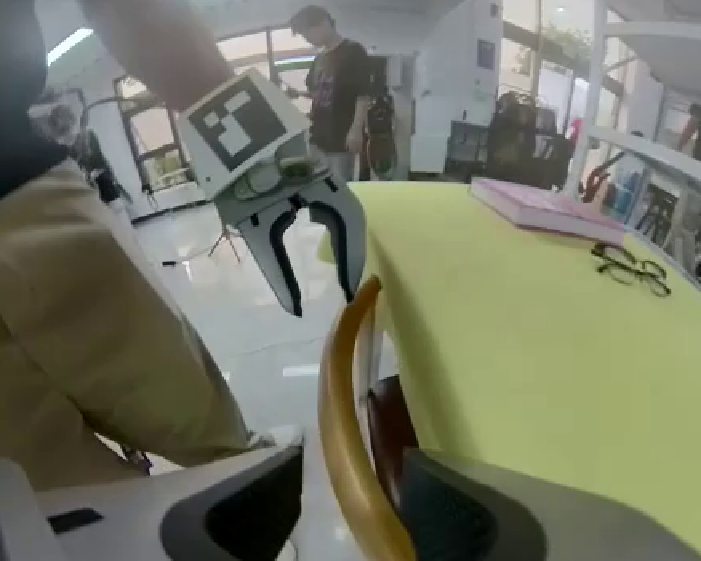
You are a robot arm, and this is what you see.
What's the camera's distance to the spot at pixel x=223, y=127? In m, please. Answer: 0.154 m
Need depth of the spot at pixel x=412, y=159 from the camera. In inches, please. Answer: 132.1 in
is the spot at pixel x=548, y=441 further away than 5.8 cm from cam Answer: yep
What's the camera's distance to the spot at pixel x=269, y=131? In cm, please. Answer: 16.4 cm
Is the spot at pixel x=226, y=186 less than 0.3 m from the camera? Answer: yep
